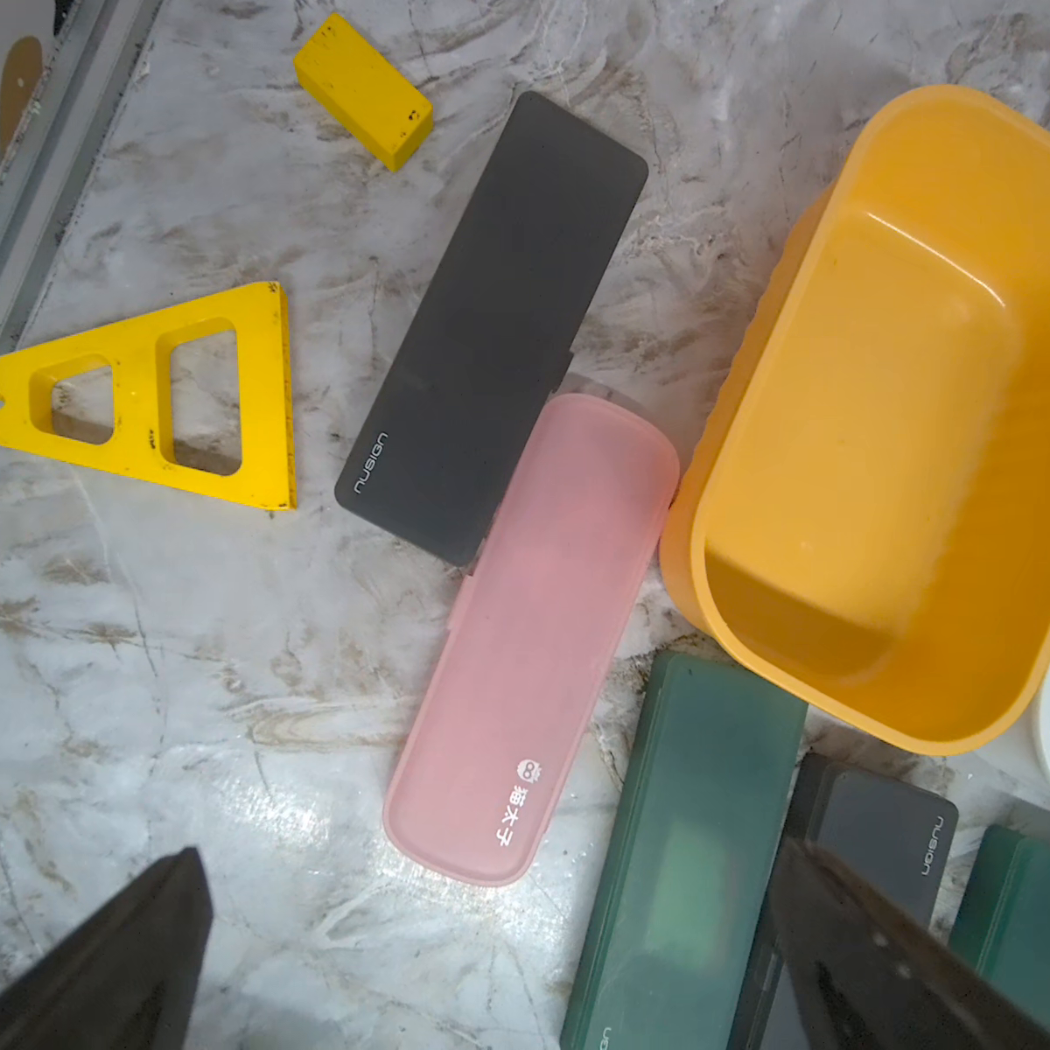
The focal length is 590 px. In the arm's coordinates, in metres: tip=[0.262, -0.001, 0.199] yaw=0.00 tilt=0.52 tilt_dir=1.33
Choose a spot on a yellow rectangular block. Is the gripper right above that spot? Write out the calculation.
Yellow rectangular block: pixel (346, 74)
Where the gripper would land: (442, 678)
Offset right in the image ~ -0.042 m
Offset up in the image ~ 0.258 m
Image right, in the arm's axes = (cos(yaw), sin(yaw)) = (cos(0.00), sin(0.00)) = (1.000, 0.000)
Image up, in the arm's axes = (-sin(yaw), cos(yaw)) = (0.000, 1.000)
Move = offset right * image right + offset up * image up = -0.042 * (1.000, 0.000) + 0.258 * (0.000, 1.000) = (-0.042, 0.258) m
New position = tip + move = (0.262, -0.001) + (-0.042, 0.258) = (0.220, 0.257) m
Length of the move = sqrt((-0.042)**2 + 0.258**2) = 0.261 m
Lined up (within 0.02 m)? 0.261 >= 0.02, so no
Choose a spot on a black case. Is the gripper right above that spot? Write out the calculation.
Black case: pixel (480, 362)
Where the gripper would land: (442, 678)
Offset right in the image ~ 0.017 m
Offset up in the image ~ 0.132 m
Image right, in the arm's axes = (cos(yaw), sin(yaw)) = (cos(0.00), sin(0.00)) = (1.000, 0.000)
Image up, in the arm's axes = (-sin(yaw), cos(yaw)) = (0.000, 1.000)
Move = offset right * image right + offset up * image up = 0.017 * (1.000, 0.000) + 0.132 * (0.000, 1.000) = (0.017, 0.132) m
New position = tip + move = (0.262, -0.001) + (0.017, 0.132) = (0.279, 0.131) m
Length of the move = sqrt(0.017**2 + 0.132**2) = 0.133 m
Lined up (within 0.02 m)? 0.133 >= 0.02, so no
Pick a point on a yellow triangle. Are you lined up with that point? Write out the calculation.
Yellow triangle: pixel (130, 347)
Where the gripper would land: (442, 678)
Offset right in the image ~ -0.134 m
Offset up in the image ~ 0.138 m
Image right, in the arm's axes = (cos(yaw), sin(yaw)) = (cos(0.00), sin(0.00)) = (1.000, 0.000)
Image up, in the arm's axes = (-sin(yaw), cos(yaw)) = (0.000, 1.000)
Move = offset right * image right + offset up * image up = -0.134 * (1.000, 0.000) + 0.138 * (0.000, 1.000) = (-0.134, 0.138) m
New position = tip + move = (0.262, -0.001) + (-0.134, 0.138) = (0.128, 0.137) m
Length of the move = sqrt((-0.134)**2 + 0.138**2) = 0.192 m
Lined up (within 0.02 m)? 0.192 >= 0.02, so no
